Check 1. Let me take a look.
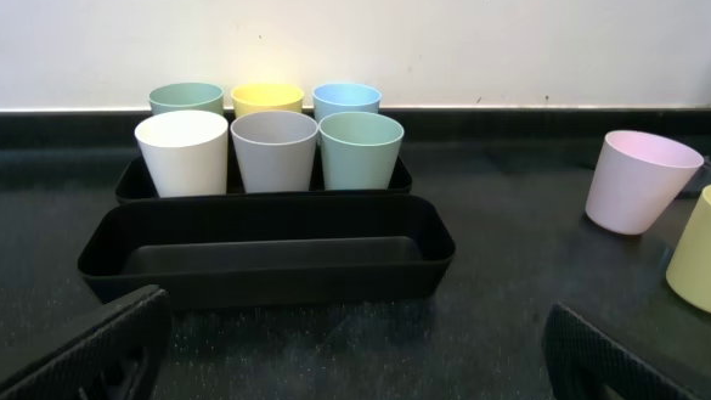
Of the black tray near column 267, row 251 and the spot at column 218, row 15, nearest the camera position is the black tray near column 267, row 251.
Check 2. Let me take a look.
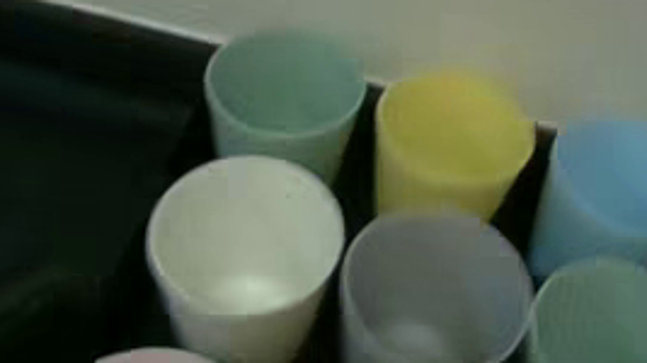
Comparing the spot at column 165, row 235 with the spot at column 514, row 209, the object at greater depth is the spot at column 514, row 209.
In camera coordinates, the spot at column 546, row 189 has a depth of 38.3 cm.
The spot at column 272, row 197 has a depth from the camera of 36.2 cm.
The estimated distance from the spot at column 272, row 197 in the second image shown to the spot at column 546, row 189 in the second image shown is 13.4 cm.
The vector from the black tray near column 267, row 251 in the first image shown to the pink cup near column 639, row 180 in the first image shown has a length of 34.1 cm.
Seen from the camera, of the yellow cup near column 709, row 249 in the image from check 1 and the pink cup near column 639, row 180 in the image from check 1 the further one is the pink cup.
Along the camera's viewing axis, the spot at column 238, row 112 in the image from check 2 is 41.9 cm out.
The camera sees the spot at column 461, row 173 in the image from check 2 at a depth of 42.0 cm.
